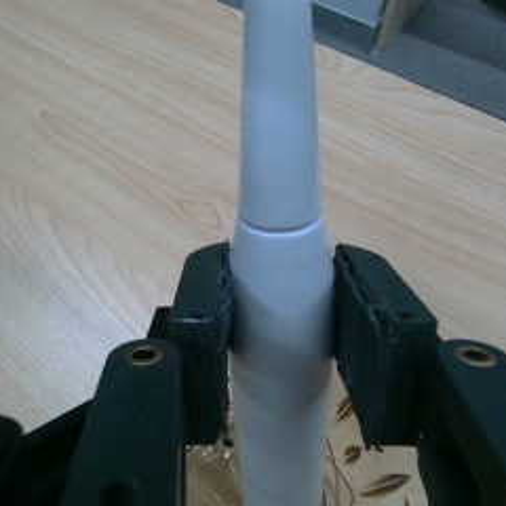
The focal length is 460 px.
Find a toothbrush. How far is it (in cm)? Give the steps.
Position in the image: (279, 275)
Edge pixels: (230, 253), (329, 253)
Apparent size = 329 − 230 = 99 px
Actual size ≈ 1.9 cm
Depth = focal length × actual size / apparent size = 460 × 1.9 / 99 = 8.8 cm
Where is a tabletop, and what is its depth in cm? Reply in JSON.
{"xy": [7, 159], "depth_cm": 28.4}
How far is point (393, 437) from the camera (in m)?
0.08
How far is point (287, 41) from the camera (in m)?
0.07
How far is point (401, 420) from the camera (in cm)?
7.7
